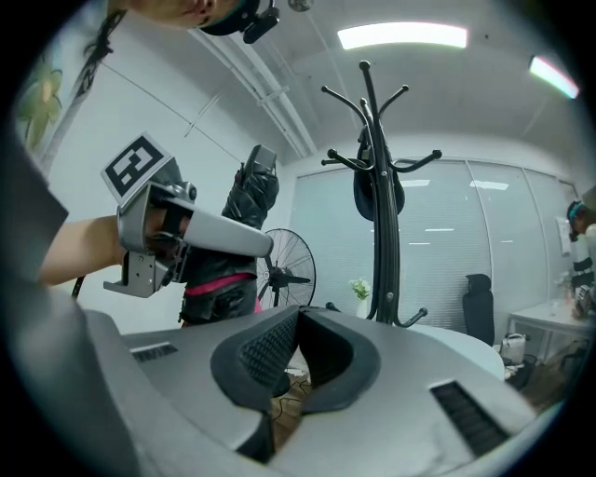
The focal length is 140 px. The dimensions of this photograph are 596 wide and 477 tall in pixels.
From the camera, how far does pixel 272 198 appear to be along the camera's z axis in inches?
6.81

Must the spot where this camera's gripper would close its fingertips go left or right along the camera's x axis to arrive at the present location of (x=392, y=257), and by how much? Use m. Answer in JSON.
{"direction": "right", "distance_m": 0.183}

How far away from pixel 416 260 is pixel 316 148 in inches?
75.76

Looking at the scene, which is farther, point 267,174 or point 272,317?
point 267,174

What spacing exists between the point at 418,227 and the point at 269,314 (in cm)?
162.0

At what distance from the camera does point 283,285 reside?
1.062 meters

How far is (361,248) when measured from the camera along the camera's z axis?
53.30 inches

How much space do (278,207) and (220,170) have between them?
92.7 cm

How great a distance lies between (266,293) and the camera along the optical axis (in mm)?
1156

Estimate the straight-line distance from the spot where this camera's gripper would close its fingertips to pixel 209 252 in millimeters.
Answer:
86

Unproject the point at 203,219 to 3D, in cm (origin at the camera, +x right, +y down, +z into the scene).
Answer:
(-7.9, -1.4, 10.3)

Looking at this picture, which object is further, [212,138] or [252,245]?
[212,138]

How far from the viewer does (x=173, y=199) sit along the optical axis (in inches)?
3.68

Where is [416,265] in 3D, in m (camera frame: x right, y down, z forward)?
(1.108, 0.271, 1.083)

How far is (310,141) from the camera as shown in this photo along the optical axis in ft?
5.721

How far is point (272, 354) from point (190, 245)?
102 millimetres

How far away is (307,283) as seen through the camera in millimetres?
912

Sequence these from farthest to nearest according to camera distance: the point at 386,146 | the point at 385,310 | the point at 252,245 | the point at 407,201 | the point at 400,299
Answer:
the point at 407,201, the point at 400,299, the point at 386,146, the point at 385,310, the point at 252,245

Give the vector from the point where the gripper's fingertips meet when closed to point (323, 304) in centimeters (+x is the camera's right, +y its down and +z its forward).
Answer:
(26.3, 65.3, 126.1)

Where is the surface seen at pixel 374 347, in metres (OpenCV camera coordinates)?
(0.034, 0.050, 0.050)

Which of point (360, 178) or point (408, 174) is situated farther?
point (408, 174)

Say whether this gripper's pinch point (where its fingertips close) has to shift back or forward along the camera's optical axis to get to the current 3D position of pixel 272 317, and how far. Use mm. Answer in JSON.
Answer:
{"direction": "back", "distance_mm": 23}

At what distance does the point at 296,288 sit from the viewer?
98.7cm

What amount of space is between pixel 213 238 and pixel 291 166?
226.8cm

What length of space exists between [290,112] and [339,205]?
4.169 ft

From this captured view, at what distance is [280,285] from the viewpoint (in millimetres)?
1070

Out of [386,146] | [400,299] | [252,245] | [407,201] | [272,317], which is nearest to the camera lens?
[272,317]
